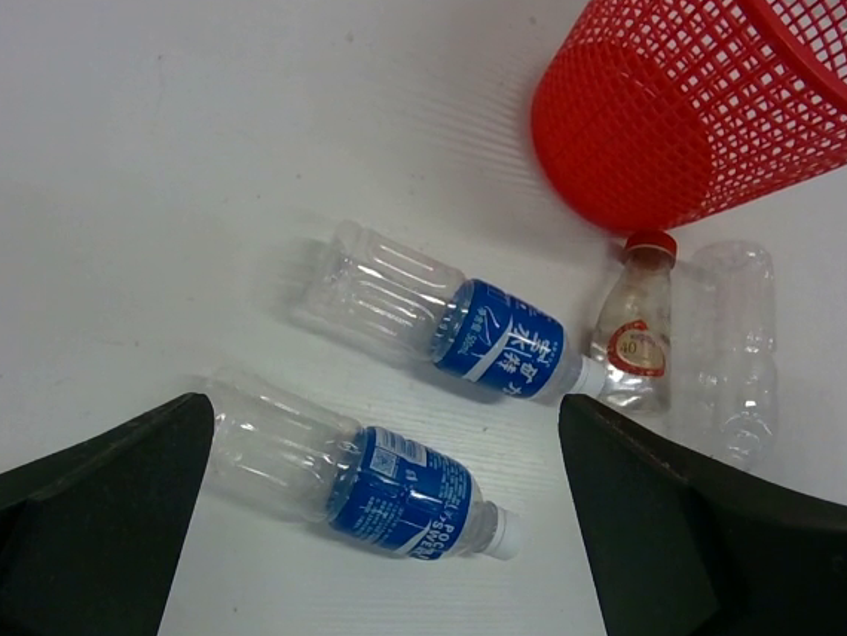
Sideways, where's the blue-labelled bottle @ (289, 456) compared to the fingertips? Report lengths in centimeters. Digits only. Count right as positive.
-6.6

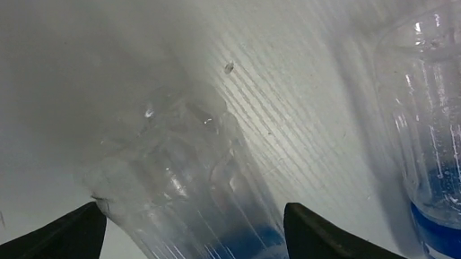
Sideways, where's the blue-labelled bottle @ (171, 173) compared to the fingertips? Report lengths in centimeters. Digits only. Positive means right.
-1.2

